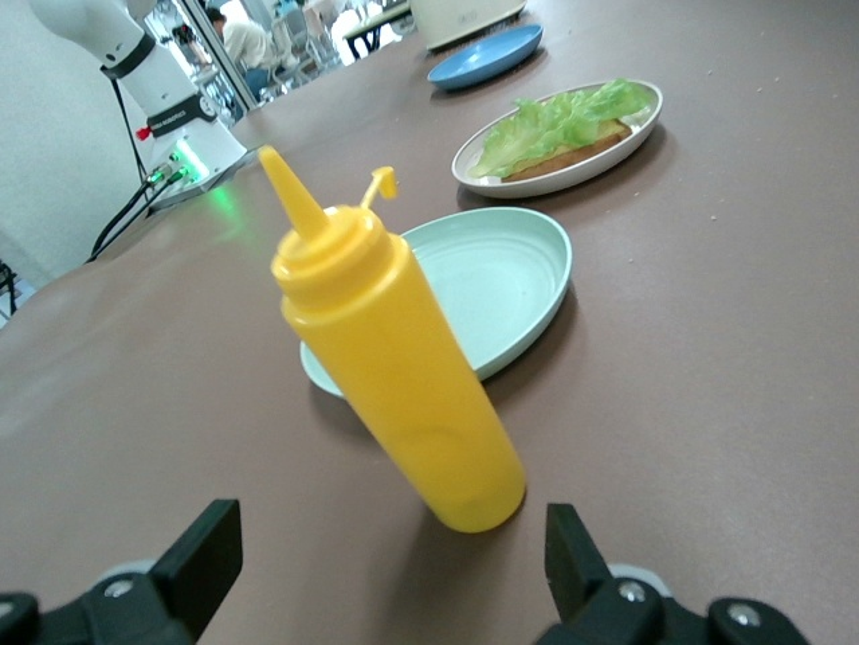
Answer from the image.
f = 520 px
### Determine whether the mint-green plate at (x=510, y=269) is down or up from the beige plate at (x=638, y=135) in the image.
down

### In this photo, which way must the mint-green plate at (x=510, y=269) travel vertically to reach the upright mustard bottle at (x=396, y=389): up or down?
down

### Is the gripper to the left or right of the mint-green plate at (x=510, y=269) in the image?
left

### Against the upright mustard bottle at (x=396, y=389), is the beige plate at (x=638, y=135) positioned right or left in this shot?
right

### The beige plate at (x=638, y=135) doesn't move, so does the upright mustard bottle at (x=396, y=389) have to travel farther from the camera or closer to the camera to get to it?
farther

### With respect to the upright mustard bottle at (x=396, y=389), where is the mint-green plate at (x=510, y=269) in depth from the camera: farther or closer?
farther

